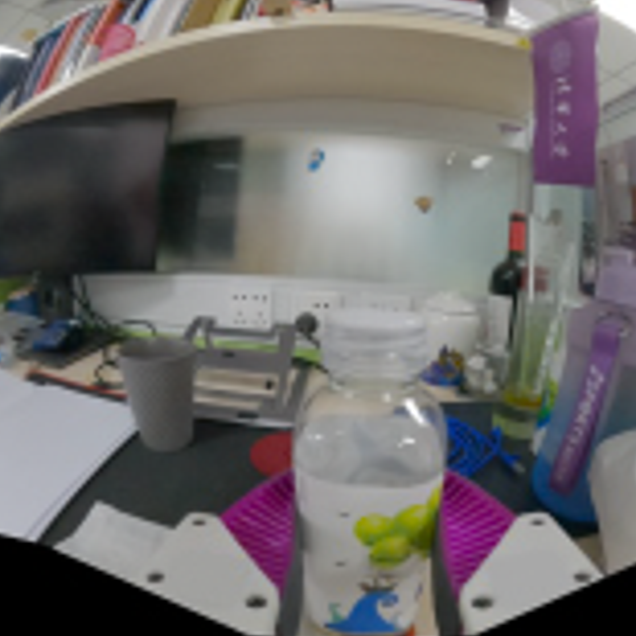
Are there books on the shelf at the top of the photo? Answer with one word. Yes
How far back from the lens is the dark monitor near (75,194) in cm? It's about 53.0 cm away.
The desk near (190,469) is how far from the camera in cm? I'd estimate 30.1 cm.
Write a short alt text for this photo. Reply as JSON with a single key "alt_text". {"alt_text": "A clear bottle held up close in front of a cluttered office desk with a shelf above it"}
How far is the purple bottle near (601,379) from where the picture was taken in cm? That's 18.0 cm.
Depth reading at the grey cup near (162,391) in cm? About 30.3 cm.
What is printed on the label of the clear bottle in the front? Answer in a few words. Green round fruit and a blue wave-like shape
